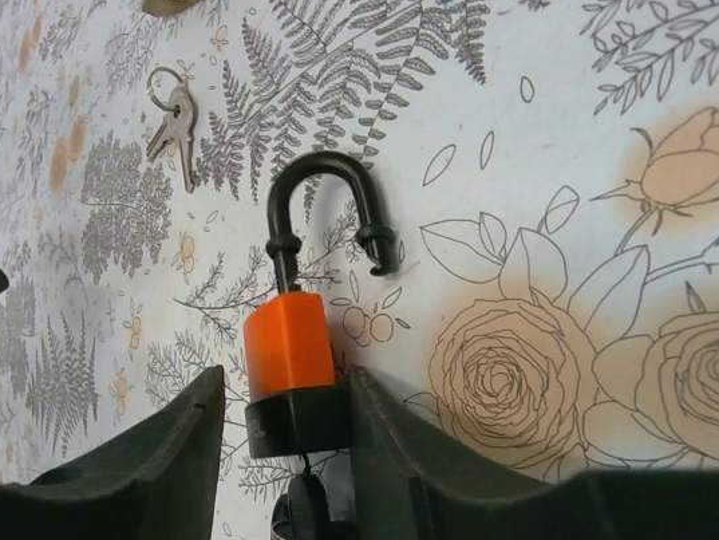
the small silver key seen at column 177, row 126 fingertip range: 14.8 cm
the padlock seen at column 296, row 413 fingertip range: 1.6 cm
